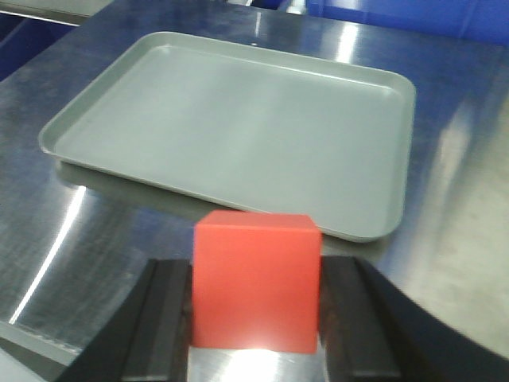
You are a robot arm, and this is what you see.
<question>Is the red block at x=257, y=260 narrow enough to fit between fingers with a 1 centimetre opening? Return JSON.</question>
<answer>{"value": false}</answer>
<question>For the red block at x=257, y=260 to reach the tray at x=228, y=123, which depth direction relative to the camera is needed: farther or closer? Return JSON.</question>
<answer>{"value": "farther"}</answer>
